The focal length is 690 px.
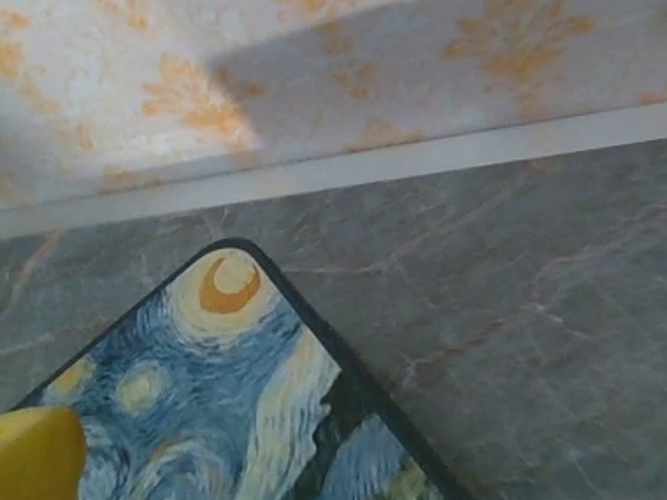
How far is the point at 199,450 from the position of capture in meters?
0.193

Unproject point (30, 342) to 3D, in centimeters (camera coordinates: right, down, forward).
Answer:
(-13.5, 4.1, 33.6)

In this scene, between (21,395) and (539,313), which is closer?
(539,313)

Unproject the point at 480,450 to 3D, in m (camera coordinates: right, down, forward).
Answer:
(0.051, 0.068, 0.238)

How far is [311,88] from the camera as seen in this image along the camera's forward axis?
303mm

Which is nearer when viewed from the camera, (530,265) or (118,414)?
(118,414)

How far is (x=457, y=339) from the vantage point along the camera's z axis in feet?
0.848

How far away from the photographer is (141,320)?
0.720 ft

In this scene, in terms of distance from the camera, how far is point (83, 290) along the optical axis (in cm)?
33.9

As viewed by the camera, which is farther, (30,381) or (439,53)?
(30,381)

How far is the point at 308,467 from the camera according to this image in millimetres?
179

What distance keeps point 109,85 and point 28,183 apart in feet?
0.337

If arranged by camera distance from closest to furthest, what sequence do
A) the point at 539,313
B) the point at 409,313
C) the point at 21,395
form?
the point at 539,313 < the point at 409,313 < the point at 21,395

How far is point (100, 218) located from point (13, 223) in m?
0.057

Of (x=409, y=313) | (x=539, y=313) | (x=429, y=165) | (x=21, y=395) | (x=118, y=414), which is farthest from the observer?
(x=21, y=395)

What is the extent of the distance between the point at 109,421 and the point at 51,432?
0.391ft

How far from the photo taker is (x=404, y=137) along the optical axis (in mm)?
325

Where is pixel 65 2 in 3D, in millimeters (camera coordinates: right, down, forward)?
(-103, -96, 272)

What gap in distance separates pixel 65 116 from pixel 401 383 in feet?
0.661

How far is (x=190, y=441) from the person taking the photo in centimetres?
19.5

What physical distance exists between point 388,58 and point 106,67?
0.121 m

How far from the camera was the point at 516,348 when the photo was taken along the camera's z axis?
0.813ft

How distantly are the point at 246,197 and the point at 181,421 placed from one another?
5.87 inches
